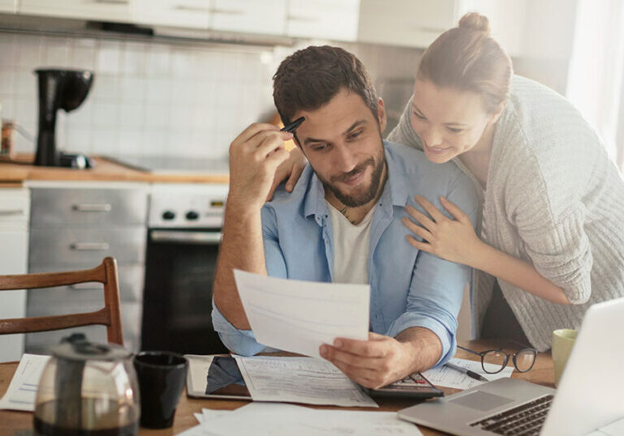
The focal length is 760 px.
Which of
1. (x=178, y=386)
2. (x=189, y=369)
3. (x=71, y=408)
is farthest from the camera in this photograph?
(x=189, y=369)

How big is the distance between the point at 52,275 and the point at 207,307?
1551mm

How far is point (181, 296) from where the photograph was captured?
9.95 ft

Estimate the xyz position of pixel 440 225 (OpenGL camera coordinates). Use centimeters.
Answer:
(27, -2, -159)

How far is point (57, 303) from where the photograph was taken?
2.82 meters

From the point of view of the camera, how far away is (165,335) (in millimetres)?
3016

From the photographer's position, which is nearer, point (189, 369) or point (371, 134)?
point (189, 369)

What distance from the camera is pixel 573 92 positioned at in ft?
10.6

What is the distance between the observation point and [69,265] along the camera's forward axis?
279 centimetres

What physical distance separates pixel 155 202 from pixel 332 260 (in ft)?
4.58

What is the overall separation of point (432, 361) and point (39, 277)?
79 cm

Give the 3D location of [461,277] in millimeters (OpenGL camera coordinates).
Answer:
(319, -128, -1617)

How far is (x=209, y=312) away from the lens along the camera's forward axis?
308 centimetres

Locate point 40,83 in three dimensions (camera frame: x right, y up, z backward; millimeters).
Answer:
(-1020, 504, -2836)

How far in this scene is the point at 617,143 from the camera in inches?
117

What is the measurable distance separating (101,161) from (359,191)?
1806 millimetres

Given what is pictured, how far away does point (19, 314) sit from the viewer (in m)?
2.71

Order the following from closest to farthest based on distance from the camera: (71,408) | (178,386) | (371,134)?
(71,408), (178,386), (371,134)

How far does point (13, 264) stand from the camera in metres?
2.67

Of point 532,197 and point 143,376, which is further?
point 532,197

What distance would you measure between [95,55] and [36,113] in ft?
1.16

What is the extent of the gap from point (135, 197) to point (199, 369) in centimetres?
167

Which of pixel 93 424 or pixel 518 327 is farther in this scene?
pixel 518 327
